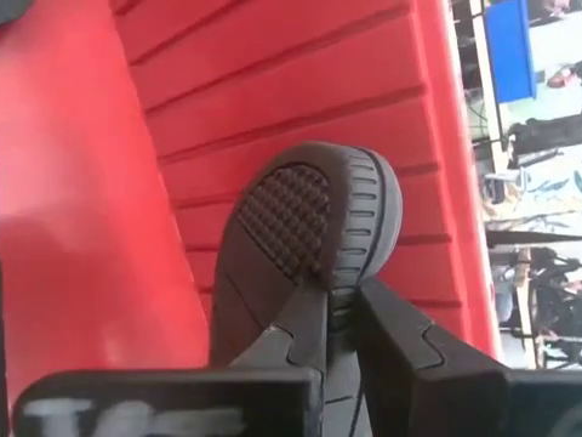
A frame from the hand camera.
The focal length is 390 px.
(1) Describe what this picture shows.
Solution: A dark gripper is at the dark, textured sole of a shoe inside a red plastic container, with a cluttered room blurred in the background.
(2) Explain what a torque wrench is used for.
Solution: A torque wrench is used to tighten bolts or nuts to a specific torque.
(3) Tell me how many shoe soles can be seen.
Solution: One shoe sole can be seen.
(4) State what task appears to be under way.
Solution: The gripper seems to be picking up or putting down a shoe in a red container.
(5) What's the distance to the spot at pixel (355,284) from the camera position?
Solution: The camera depth at the spot at pixel (355,284) is 0.098 m.
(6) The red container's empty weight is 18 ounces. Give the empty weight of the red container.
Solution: 18 ounces
